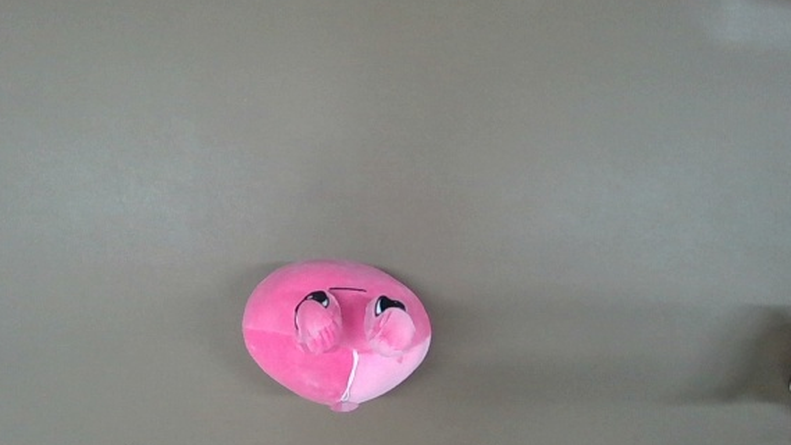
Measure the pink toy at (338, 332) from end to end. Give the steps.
Actual size ≈ 17.1 cm
Edge pixels: (260, 283), (407, 375)
Size in the image = √((407 - 260)² + (375 - 283)²) = 173 px
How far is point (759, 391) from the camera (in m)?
0.65
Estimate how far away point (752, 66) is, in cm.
62.3
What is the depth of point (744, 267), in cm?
64.0
